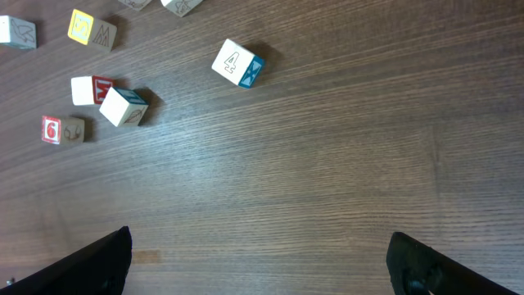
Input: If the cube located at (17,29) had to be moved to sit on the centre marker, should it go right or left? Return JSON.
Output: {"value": "right"}
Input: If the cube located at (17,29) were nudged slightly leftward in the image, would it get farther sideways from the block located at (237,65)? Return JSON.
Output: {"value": "yes"}
